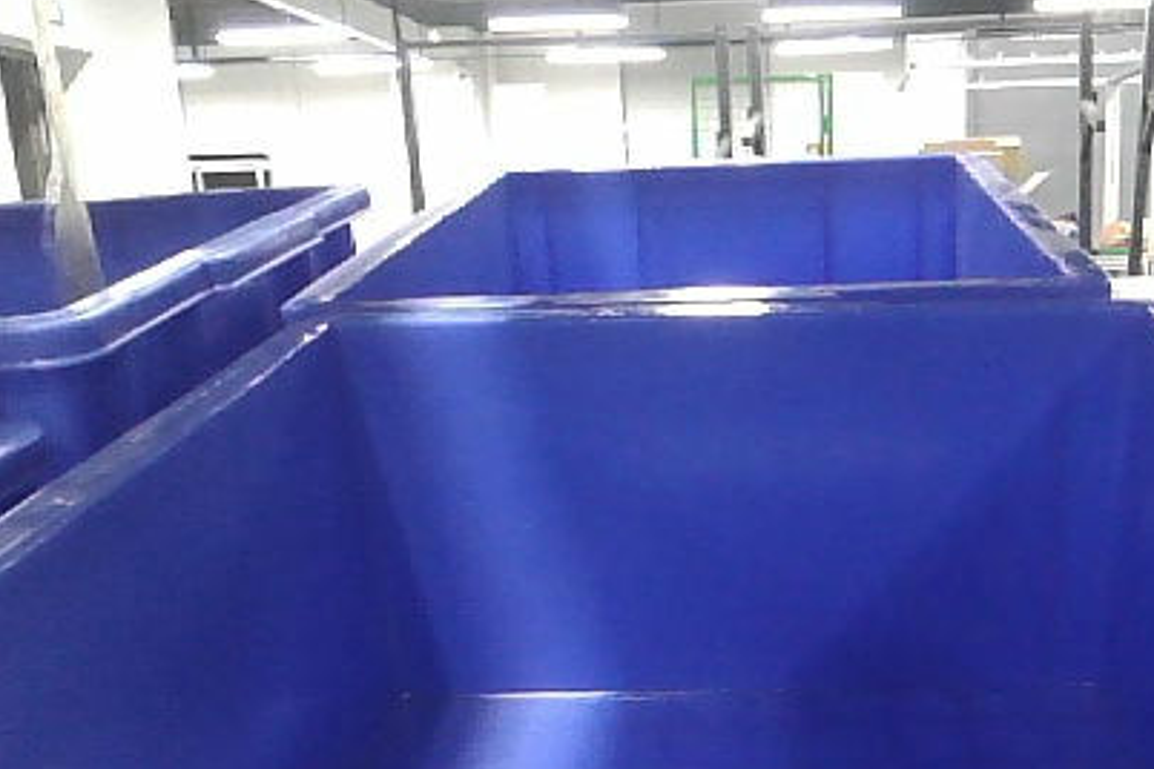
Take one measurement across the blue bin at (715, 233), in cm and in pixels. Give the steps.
True size ≈ 33.2 cm
Endpoints: (384, 243), (1052, 224)
Size in the image = √((1052 − 384)² + (243 − 224)²) = 668 px
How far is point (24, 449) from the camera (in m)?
0.43
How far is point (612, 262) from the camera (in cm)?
98.5
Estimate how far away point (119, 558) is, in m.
0.38
